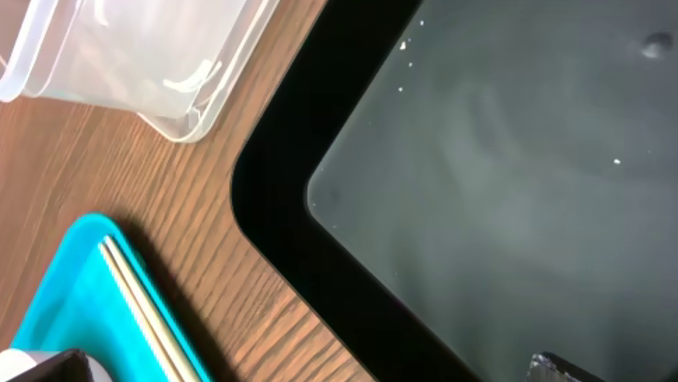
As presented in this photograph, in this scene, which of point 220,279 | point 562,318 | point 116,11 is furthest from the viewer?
point 220,279

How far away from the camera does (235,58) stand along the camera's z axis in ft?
0.808

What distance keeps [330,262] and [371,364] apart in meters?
0.050

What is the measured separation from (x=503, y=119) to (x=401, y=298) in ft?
0.266

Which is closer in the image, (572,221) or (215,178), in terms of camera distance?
(572,221)

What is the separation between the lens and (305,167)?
0.692 feet

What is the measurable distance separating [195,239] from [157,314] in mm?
50

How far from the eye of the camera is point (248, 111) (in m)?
0.245

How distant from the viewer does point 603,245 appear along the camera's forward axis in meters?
0.156

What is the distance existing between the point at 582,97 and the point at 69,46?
0.194 m

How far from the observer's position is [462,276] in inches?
7.02

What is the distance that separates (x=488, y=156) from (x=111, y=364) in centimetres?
26.8

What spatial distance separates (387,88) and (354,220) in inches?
2.33

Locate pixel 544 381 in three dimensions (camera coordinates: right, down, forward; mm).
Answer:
(40, 37, 89)

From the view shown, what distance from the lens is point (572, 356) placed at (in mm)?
157

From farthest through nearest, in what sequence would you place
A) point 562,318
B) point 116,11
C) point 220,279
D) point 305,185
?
point 220,279 > point 305,185 > point 116,11 > point 562,318

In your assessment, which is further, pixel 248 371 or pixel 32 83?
pixel 248 371

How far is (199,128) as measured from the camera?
25.4 centimetres

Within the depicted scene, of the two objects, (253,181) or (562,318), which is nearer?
(562,318)

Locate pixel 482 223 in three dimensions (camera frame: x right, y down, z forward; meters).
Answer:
(0.054, 0.012, 0.176)

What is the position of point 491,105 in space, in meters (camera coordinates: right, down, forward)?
(0.058, -0.032, 0.178)

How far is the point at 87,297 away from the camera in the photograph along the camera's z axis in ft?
1.010

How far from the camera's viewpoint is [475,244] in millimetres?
177
